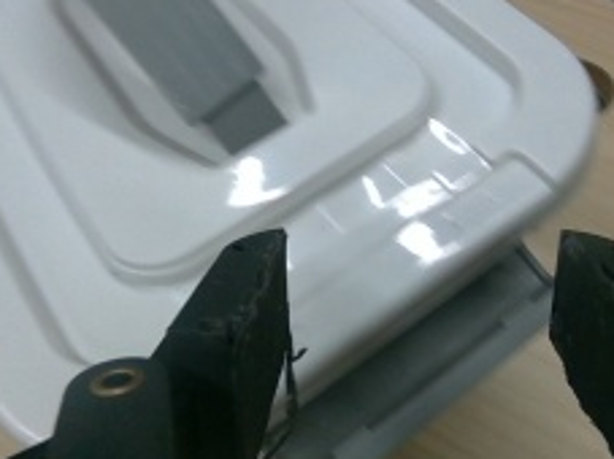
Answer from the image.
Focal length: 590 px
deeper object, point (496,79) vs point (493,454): point (493,454)
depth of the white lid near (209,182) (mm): 161
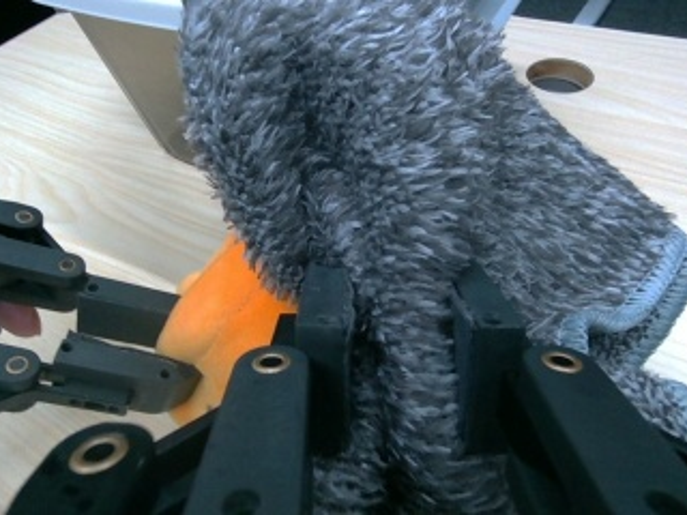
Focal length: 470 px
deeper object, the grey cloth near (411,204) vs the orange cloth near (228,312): orange cloth
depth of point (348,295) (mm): 84
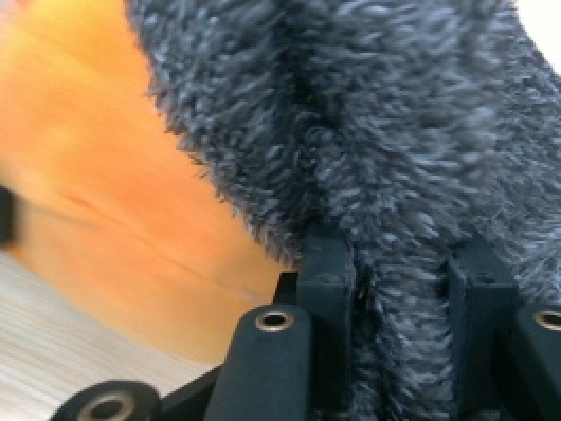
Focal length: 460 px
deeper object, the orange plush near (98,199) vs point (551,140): orange plush near (98,199)
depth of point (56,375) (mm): 180
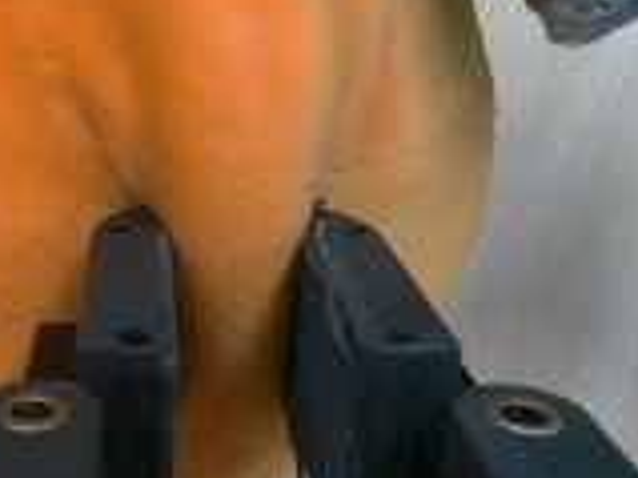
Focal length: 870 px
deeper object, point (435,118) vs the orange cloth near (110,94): point (435,118)
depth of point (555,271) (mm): 233
